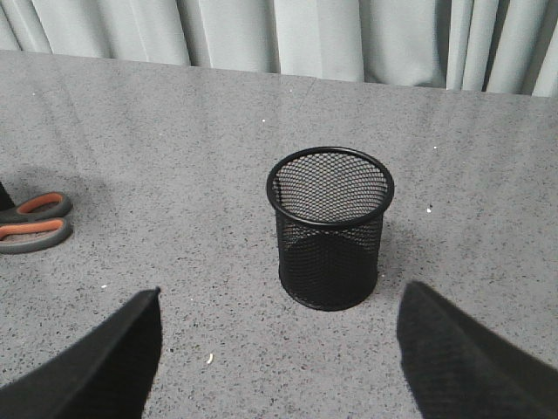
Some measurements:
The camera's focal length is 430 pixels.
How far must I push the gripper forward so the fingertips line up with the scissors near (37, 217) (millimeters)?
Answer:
Looks like 296 millimeters.
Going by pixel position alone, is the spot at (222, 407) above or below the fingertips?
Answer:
In the shot, the spot at (222, 407) is below the fingertips.
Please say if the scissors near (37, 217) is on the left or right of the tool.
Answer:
My answer: left.
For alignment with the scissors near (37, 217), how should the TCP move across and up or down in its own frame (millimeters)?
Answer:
Move the gripper 237 millimeters to the left and 94 millimeters down.
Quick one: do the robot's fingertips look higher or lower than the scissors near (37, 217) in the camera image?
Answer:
The robot's fingertips are lower in the camera image.
